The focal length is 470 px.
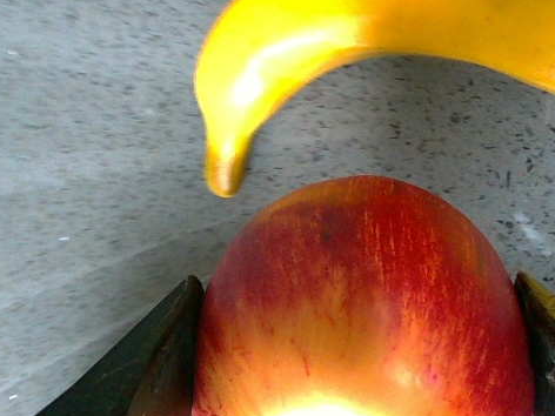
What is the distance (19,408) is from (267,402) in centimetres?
30.5

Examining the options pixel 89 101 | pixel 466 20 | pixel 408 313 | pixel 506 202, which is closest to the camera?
pixel 408 313

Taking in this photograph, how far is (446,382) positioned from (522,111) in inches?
4.59

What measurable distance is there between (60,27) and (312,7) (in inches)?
6.28

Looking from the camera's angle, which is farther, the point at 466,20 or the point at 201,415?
the point at 466,20

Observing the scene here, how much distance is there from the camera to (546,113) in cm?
14.8

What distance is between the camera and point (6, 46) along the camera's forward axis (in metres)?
0.261

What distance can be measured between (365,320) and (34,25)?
0.252 metres

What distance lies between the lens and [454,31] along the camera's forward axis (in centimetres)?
12.3

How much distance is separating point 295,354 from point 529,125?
0.408ft

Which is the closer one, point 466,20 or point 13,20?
point 466,20

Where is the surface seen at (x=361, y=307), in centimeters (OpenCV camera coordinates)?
(1.3, 1.5, 7.1)

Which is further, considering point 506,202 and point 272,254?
point 506,202

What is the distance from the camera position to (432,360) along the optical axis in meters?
0.069

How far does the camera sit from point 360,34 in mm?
136

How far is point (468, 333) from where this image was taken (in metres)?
0.072

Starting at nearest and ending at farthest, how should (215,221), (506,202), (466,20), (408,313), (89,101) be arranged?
(408,313)
(466,20)
(506,202)
(215,221)
(89,101)

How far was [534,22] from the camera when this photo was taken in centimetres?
11.4

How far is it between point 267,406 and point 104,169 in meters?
0.197

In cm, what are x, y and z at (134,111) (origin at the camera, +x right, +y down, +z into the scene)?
(-6.8, -4.7, 22.8)

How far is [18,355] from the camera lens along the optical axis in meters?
0.304

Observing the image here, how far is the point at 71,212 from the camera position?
0.852 ft

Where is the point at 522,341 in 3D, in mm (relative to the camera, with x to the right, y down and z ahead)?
(43, 23, 79)
